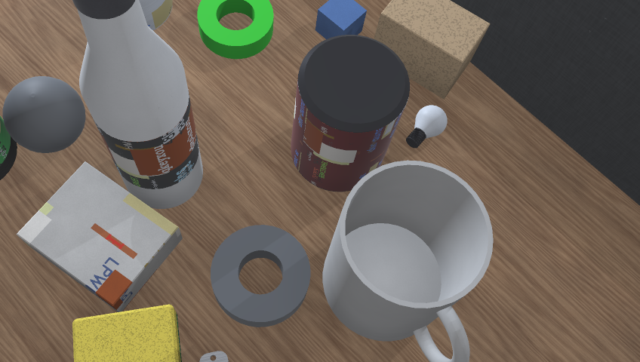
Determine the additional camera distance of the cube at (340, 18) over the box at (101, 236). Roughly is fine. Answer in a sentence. Depth difference is 9 cm.
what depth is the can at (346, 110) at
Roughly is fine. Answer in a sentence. It's about 42 cm away.
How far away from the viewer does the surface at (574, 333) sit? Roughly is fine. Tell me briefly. 49 cm, roughly.
